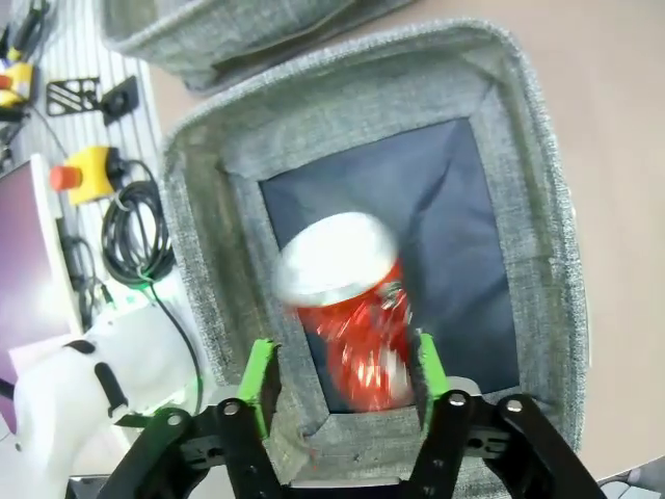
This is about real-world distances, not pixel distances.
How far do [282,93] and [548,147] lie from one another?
15.8 centimetres

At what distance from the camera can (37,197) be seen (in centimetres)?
50.8

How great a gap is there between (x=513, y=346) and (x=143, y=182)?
19.36 inches

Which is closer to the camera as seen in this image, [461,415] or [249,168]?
[461,415]

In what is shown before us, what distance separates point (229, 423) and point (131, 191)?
49.3 cm

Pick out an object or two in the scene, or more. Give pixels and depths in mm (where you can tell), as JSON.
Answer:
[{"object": "woven grey basket", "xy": [540, 208], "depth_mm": 195}, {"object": "crumpled red can", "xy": [343, 281]}]

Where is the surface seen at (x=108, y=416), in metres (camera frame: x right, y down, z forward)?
(-0.257, 0.184, 0.350)

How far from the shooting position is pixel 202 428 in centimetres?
9.2

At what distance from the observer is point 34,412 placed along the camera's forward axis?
0.276 metres

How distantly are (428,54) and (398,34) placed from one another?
4.4 centimetres

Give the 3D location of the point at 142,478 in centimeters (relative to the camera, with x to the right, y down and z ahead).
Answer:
(-4.5, 5.2, 6.9)

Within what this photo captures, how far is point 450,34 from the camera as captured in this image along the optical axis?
0.530ft

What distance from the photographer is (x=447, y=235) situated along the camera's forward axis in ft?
0.822

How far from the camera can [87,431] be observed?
0.317 m

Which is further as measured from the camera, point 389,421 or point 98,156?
point 98,156

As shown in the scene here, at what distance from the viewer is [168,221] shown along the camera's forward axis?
219 millimetres

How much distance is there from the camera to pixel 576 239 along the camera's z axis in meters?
0.161

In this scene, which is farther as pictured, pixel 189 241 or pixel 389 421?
pixel 389 421
